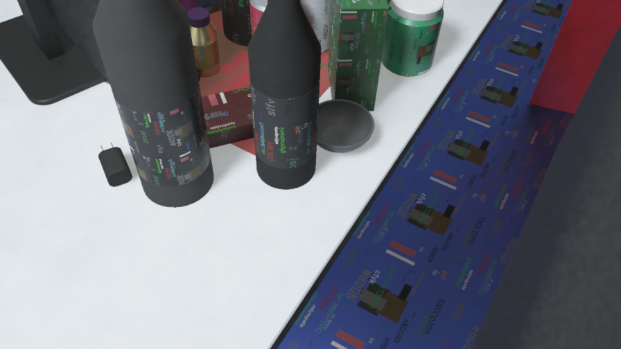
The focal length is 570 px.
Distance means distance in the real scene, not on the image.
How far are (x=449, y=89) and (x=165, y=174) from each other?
1.458 metres

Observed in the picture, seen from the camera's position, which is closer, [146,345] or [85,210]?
[146,345]

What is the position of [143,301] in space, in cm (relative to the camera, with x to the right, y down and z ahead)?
(-17.6, 13.4, 60.6)

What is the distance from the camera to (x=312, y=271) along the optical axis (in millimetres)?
634

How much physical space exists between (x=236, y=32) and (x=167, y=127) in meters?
0.329

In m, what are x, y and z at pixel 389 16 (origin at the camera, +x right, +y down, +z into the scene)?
(0.110, -0.221, 0.801)

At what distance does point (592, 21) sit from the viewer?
1616 mm

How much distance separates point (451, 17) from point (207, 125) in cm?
47.2

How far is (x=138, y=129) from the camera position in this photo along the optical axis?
58.9 centimetres

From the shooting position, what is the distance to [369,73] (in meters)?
0.749

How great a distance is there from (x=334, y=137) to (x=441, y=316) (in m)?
0.788

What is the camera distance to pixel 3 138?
75.4 cm

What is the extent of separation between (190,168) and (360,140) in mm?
231

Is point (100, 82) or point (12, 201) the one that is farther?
point (100, 82)

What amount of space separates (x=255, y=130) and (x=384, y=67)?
11.56 inches

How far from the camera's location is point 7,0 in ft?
3.142

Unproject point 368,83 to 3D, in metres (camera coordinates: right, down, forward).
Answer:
(0.077, -0.121, 0.763)

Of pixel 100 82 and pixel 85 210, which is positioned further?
pixel 100 82

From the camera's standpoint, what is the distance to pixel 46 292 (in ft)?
2.000

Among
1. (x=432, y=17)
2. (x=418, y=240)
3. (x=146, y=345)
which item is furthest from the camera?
(x=418, y=240)

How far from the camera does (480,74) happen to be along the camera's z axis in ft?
6.493

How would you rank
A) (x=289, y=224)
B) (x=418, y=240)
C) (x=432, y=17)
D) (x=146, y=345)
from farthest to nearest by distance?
(x=418, y=240) → (x=432, y=17) → (x=289, y=224) → (x=146, y=345)

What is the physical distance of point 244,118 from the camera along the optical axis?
2.455 feet
